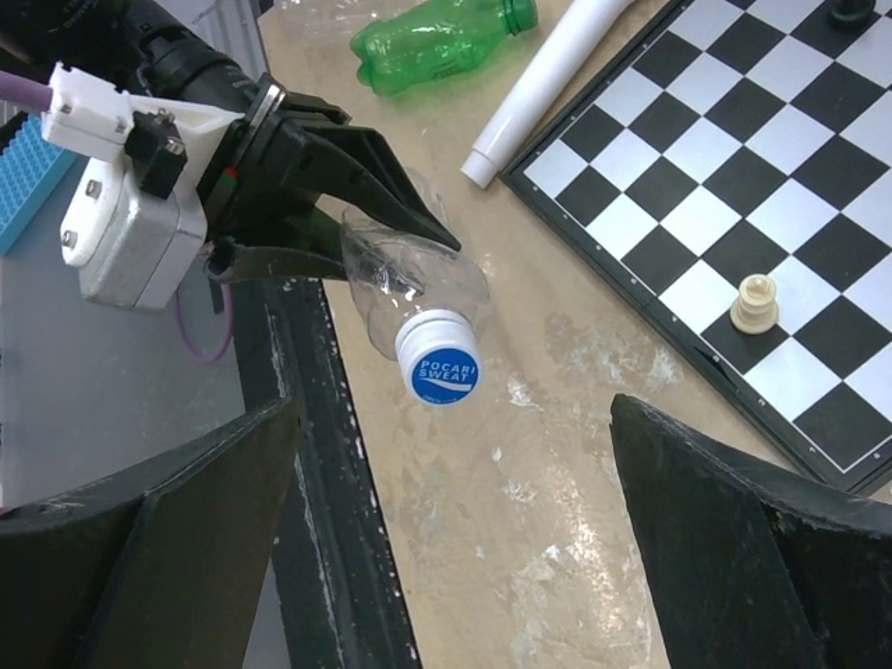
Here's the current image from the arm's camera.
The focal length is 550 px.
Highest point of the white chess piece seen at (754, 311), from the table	8.2 centimetres.
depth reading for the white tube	41.0 centimetres.
